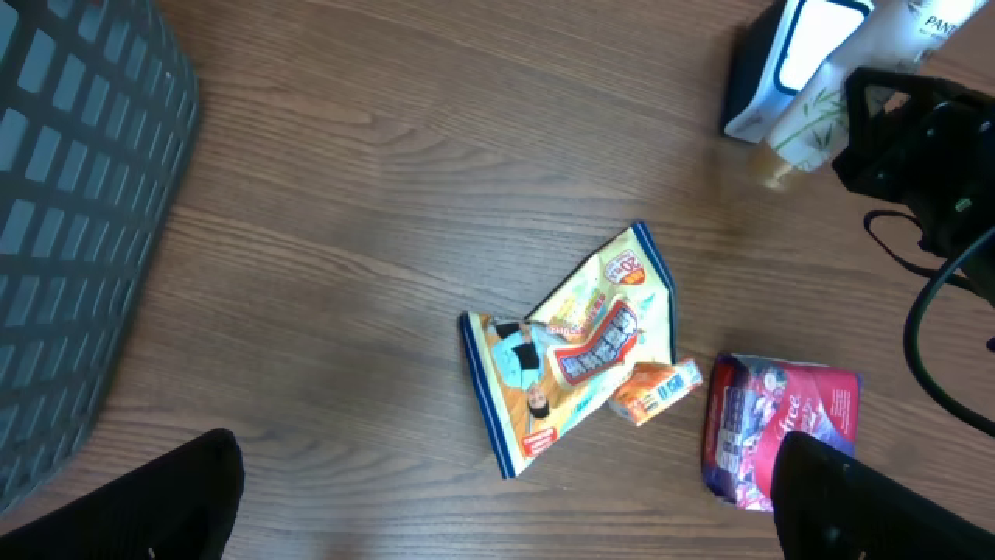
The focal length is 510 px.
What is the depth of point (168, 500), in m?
0.076
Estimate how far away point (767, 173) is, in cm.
41.8
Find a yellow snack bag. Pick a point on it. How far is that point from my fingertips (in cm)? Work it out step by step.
Where the fingertips would meet: at (495, 460), depth ≈ 9.5 cm
Yellow snack bag: at (551, 360), depth ≈ 42.0 cm
Forward = object depth − fingertip depth = 42.0 − 9.5 = 32.5 cm
Right of the fingertips ≈ 4.3 cm
Down from the fingertips ≈ 3.2 cm
Straight-line distance = √(forward² + right² + down²) = √(32.5² + 4.3² + 3.2²) = 32.9 cm
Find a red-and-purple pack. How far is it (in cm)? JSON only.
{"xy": [775, 397], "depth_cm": 44.0}
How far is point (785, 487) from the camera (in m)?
0.086
